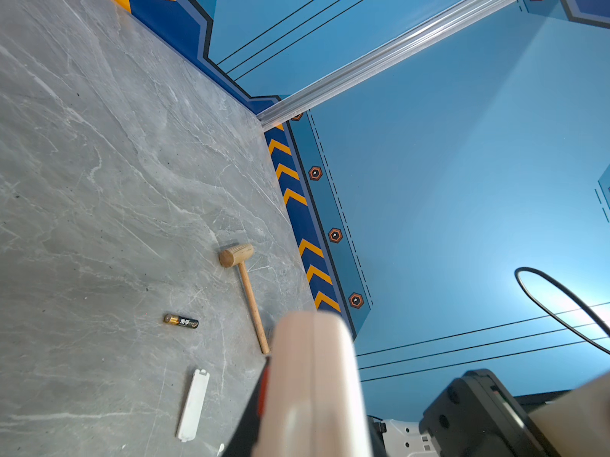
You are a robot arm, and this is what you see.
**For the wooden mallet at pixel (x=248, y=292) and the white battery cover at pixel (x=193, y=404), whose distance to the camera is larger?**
The wooden mallet is deeper.

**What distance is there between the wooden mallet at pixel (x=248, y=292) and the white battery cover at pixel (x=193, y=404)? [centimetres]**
Approximately 17.3 cm.

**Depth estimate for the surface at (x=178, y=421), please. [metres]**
Maybe 0.272 m.

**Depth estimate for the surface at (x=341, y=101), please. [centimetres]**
It's 79.2 cm away.

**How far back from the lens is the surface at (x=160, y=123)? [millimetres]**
379 mm from the camera.

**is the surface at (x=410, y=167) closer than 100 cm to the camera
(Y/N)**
Y

